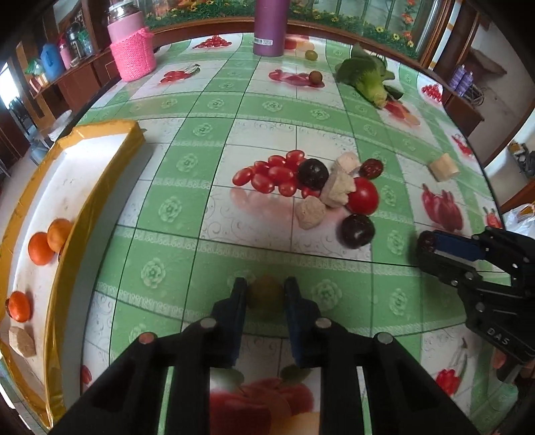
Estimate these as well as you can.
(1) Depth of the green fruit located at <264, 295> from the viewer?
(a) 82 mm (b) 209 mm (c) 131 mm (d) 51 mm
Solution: (c) 131 mm
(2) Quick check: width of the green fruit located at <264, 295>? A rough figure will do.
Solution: 26 mm.
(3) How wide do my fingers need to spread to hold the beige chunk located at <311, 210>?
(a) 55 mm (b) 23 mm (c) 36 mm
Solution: (b) 23 mm
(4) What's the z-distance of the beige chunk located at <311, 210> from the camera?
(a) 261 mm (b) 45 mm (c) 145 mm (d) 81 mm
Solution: (c) 145 mm
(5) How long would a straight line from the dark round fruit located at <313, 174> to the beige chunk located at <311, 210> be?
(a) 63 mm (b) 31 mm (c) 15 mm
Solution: (b) 31 mm
